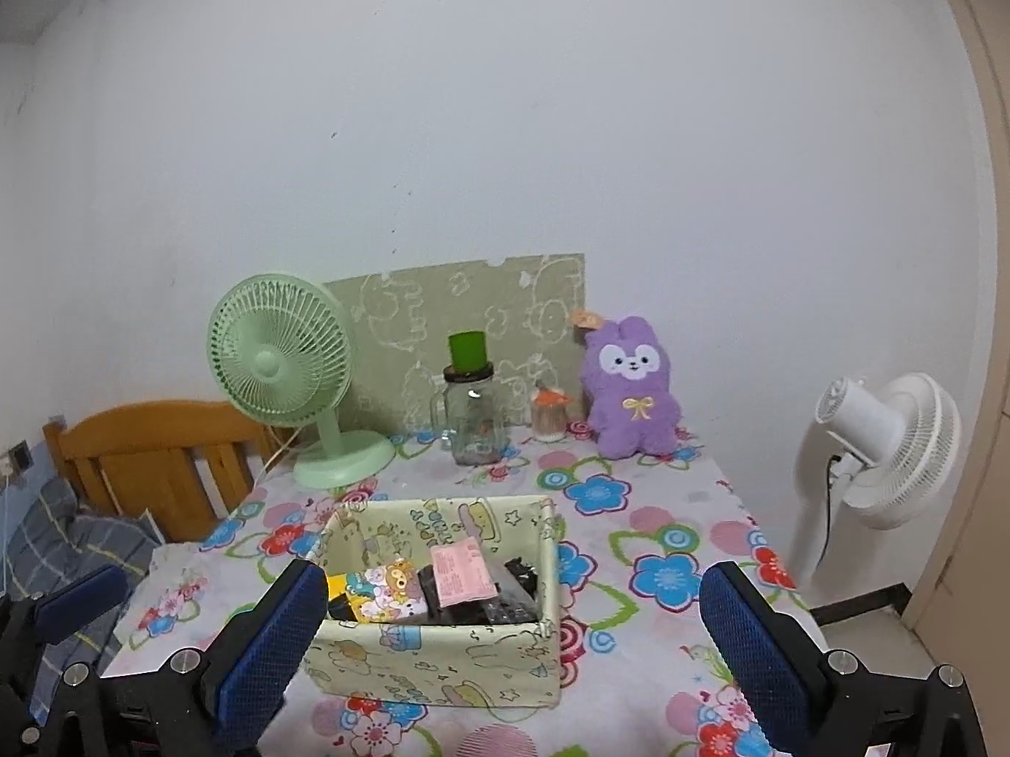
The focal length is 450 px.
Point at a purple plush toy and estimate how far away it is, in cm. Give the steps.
Pixel: (635, 415)
Edges: (590, 398), (669, 381)
Size in pixels = √((669 − 590)² + (398 − 381)²) = 81 px
Real size ≈ 12.1 cm
Depth = focal length × real size / size in pixels = 450 × 12.1 / 81 = 67.2 cm
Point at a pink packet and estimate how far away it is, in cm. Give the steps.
Pixel: (461, 570)
Edges: (434, 579), (486, 566)
Size in pixels = √((486 − 434)² + (579 − 566)²) = 54 px
Real size ≈ 3.9 cm
Depth = focal length × real size / size in pixels = 450 × 3.9 / 54 = 32.5 cm
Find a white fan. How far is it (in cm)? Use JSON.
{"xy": [900, 435], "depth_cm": 54.5}
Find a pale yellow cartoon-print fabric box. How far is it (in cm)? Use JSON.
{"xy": [465, 666], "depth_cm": 26.7}
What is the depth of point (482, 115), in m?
0.571
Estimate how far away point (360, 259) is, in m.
0.676
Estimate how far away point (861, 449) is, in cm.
59.3
